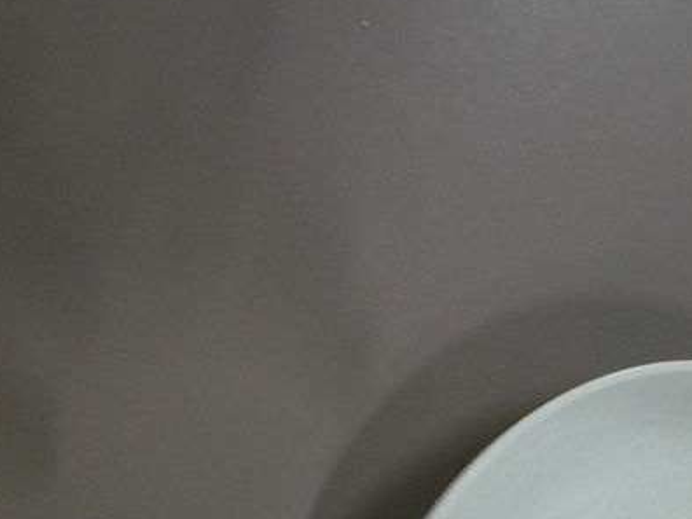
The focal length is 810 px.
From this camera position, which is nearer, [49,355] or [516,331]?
[49,355]

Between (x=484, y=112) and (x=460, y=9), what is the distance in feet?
0.100

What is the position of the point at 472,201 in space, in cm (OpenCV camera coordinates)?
(3.7, -1.7, 23.6)

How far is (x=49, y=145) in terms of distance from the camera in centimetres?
20.4

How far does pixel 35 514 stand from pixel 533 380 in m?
0.140

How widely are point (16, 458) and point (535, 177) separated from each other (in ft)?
0.527

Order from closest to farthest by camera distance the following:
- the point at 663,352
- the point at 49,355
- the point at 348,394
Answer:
1. the point at 49,355
2. the point at 348,394
3. the point at 663,352

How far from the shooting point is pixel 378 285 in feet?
0.745

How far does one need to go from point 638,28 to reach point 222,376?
167 millimetres

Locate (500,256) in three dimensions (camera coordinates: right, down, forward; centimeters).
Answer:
(4.6, -0.1, 23.8)

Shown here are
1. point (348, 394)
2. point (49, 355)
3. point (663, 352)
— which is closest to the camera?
point (49, 355)

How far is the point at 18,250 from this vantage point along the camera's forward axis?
0.201 metres

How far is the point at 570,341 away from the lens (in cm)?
24.3

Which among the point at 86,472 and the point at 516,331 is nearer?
the point at 86,472

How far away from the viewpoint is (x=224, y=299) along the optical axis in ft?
0.705

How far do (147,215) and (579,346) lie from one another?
0.432 ft

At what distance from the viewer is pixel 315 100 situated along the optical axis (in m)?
0.224

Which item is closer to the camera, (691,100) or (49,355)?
(49,355)

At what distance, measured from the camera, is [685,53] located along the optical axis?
0.259 meters

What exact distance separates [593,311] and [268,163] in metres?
0.109

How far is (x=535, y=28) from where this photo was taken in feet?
0.801

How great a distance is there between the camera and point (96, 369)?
20.5cm

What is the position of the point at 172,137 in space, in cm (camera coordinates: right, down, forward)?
(-4.5, -3.1, 21.3)
